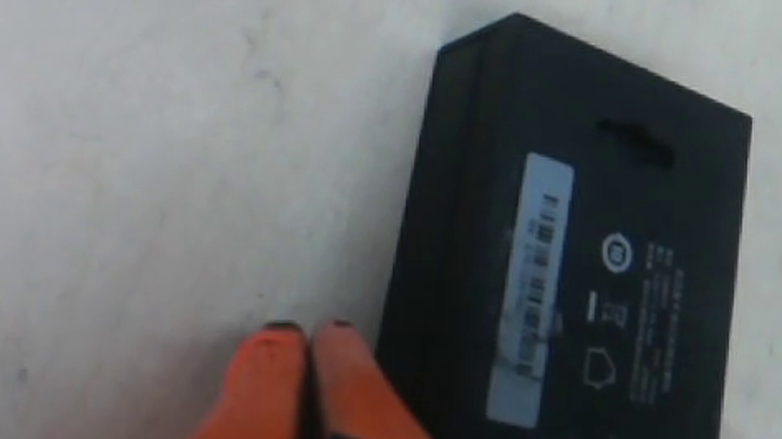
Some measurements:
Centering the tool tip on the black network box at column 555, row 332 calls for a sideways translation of 3.6 cm to the right.
